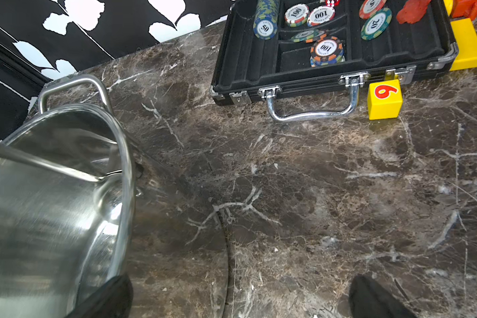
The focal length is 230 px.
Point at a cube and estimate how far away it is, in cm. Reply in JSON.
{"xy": [383, 99], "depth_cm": 23.3}
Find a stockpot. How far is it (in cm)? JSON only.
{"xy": [5, 245], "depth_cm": 24.7}
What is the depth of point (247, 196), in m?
0.279
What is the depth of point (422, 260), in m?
0.198
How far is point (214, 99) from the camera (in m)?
0.340
